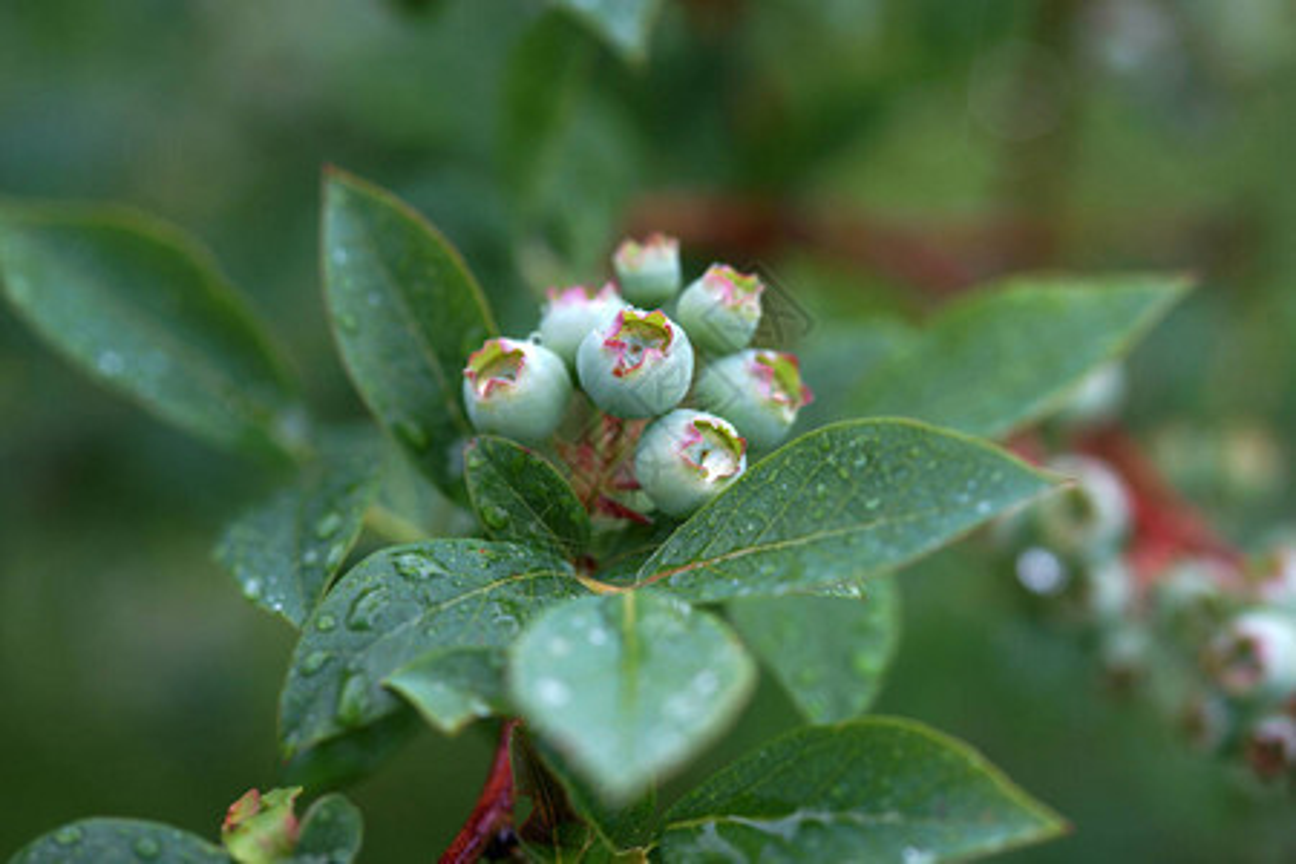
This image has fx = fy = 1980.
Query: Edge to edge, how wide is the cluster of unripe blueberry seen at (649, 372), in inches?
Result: roughly 1.2in
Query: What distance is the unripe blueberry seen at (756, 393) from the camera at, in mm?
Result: The depth is 171mm.
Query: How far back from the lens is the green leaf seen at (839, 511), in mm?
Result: That's 155mm.
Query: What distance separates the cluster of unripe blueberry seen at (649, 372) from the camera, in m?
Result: Around 0.164m.
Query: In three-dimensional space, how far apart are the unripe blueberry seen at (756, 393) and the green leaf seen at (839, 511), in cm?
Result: Around 2.0cm.
